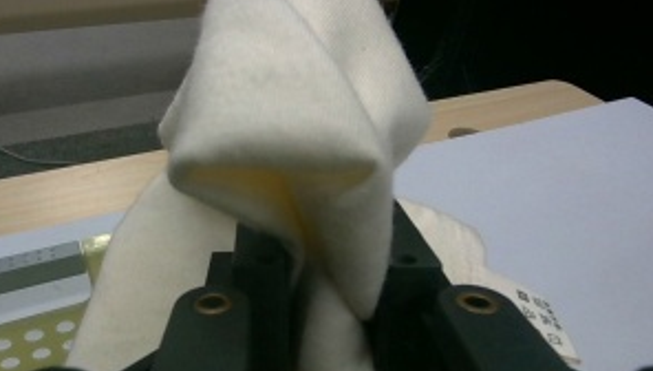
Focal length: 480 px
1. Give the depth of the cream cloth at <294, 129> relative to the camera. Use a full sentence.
In camera coordinates, the cream cloth at <294, 129> has a depth of 0.062m.
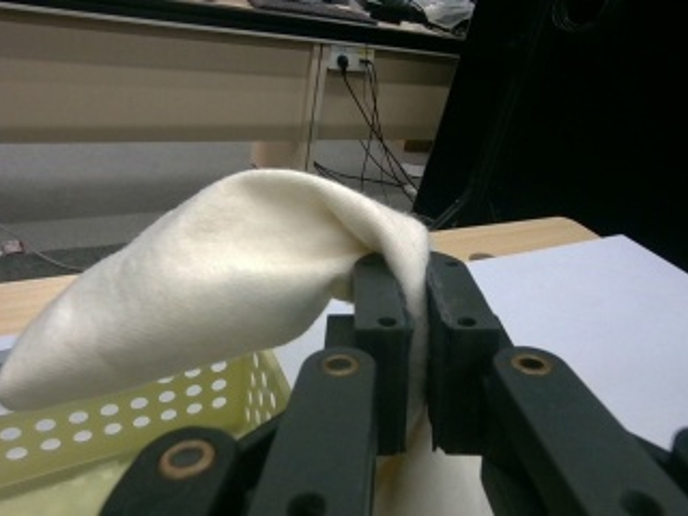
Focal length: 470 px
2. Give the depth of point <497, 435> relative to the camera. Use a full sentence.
In camera coordinates, point <497, 435> has a depth of 0.071m.
